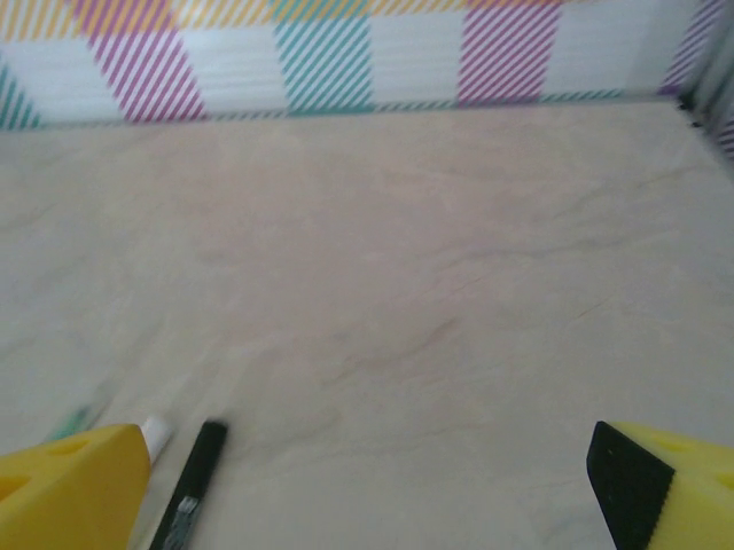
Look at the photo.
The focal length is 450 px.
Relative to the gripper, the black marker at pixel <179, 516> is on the left.
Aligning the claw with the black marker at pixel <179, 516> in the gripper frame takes 9.0 cm to the left and 12.7 cm down.
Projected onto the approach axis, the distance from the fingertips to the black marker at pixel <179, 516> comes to 7.4 cm.
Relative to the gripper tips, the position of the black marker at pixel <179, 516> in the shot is lower.
